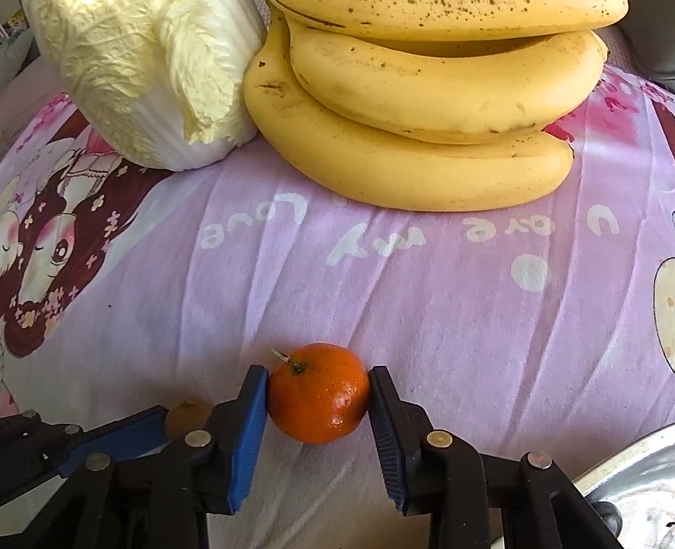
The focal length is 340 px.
Where in the image do you see a pale napa cabbage, and how far from the camera (in inches)? (x=141, y=43), 3.6 inches
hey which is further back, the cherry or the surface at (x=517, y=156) I'd need a view that shows the cherry, and this one doesn't.
Locate a small orange tangerine with one point. (x=319, y=393)
